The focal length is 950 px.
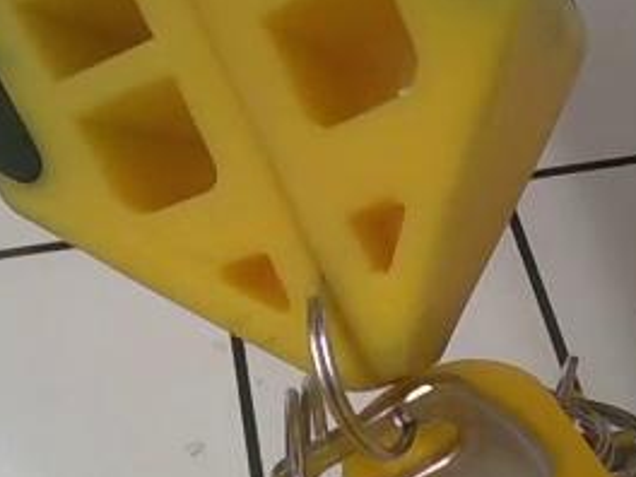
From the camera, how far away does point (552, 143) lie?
0.349 meters

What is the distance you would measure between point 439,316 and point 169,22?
0.110 feet

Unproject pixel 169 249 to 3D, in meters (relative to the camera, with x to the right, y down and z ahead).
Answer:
(-0.013, 0.001, 0.082)

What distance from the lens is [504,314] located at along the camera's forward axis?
1.014 feet

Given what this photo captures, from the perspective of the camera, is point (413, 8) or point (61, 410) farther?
point (61, 410)

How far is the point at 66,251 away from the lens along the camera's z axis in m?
0.323

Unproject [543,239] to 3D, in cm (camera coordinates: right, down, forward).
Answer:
(7.6, 0.0, 32.6)

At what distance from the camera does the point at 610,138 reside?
35.0 cm

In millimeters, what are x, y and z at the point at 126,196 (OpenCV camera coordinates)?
(-17, -4, 82)

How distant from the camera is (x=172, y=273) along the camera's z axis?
0.083 metres

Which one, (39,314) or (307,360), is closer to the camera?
(307,360)

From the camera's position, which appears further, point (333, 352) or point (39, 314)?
point (39, 314)

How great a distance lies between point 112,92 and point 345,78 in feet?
0.064

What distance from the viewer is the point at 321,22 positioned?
0.249 feet

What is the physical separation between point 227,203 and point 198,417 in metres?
0.220

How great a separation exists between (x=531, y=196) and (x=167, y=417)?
5.77 inches

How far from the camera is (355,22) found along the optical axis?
77 millimetres

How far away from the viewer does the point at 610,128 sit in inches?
13.90

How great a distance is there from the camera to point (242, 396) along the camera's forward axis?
0.293 meters

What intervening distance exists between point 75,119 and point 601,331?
25.4 centimetres
